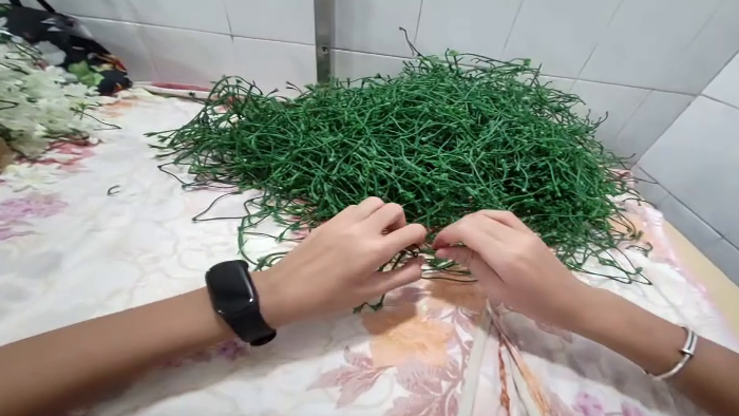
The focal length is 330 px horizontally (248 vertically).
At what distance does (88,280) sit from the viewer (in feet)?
0.908

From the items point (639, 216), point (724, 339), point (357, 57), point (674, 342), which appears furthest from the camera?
point (357, 57)

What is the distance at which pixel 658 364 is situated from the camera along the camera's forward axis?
18.0 cm

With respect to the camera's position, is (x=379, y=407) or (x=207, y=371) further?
(x=207, y=371)

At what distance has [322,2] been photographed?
20.93 inches

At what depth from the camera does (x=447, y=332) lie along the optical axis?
9.31 inches

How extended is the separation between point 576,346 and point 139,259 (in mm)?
360

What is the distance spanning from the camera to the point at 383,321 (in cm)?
25.0

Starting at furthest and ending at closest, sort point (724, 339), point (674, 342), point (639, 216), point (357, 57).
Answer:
point (357, 57)
point (639, 216)
point (724, 339)
point (674, 342)

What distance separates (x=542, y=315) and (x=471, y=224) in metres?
0.088

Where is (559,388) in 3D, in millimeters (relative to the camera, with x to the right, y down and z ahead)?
(126, 160, 203)

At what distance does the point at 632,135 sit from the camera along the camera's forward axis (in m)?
0.630

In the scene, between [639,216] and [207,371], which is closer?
[207,371]

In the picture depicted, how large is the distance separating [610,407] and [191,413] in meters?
0.258

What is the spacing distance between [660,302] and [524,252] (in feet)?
0.663

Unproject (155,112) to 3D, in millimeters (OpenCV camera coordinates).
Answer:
(-324, -193, 563)

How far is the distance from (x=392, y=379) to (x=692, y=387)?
17.8cm

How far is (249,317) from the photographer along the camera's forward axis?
0.618 ft

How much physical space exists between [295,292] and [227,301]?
0.115ft

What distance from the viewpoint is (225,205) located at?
364mm

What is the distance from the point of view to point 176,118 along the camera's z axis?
1.829 feet

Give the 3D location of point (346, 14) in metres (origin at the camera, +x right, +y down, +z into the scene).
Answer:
(-0.032, -0.400, 0.544)

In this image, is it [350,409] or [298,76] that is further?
[298,76]
